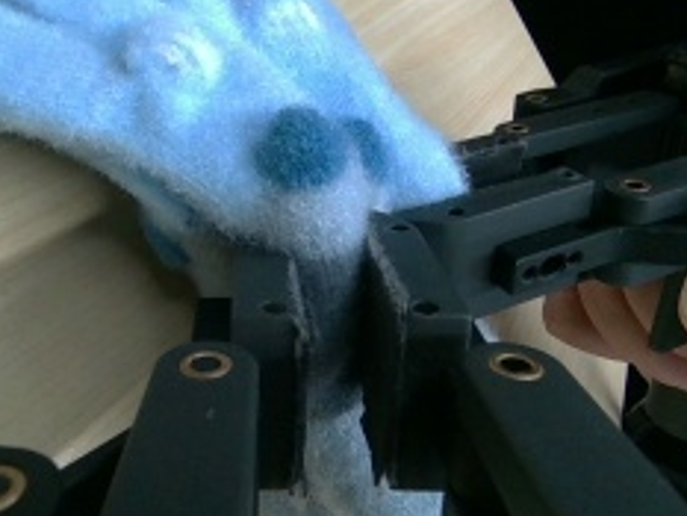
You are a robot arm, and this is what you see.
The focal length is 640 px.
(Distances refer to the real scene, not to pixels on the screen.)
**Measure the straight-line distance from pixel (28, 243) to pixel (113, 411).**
Approx. 1.3 inches.

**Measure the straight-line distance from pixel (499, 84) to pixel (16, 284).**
Approx. 10.8 inches.

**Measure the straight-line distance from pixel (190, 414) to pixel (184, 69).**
Approx. 2.0 inches.

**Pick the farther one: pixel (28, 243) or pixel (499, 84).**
Pixel (499, 84).

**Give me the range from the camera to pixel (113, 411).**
Approx. 4.2 inches.

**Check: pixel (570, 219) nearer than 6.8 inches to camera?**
Yes.

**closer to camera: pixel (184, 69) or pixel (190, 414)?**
Pixel (190, 414).

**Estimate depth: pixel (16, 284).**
Approx. 3.9 inches.

